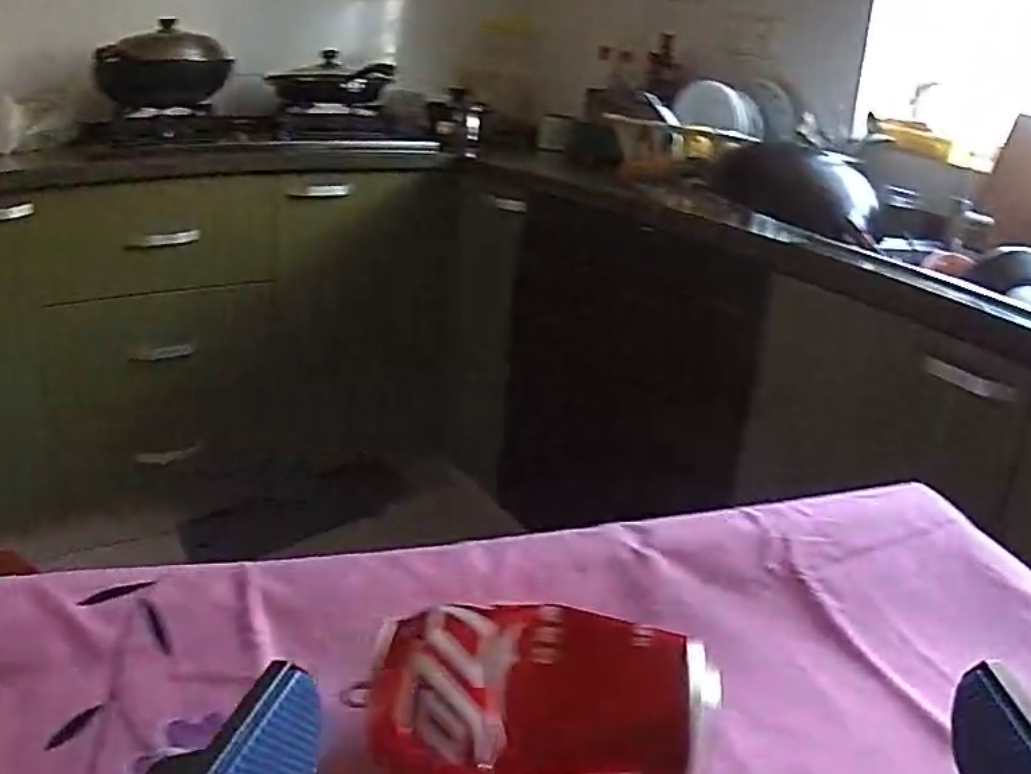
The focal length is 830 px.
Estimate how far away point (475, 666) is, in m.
0.26
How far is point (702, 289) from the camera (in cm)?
120.1
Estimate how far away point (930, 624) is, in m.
0.41
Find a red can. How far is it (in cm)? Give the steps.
Pixel: (541, 707)
Endpoints: (374, 666), (703, 741)
Apparent span = √((703 − 374)² + (741 − 666)²) = 337 px
Actual span ≈ 10.7 cm
Depth = focal length × actual span ÷ apparent span = 830 × 10.7 ÷ 337 = 26.4 cm
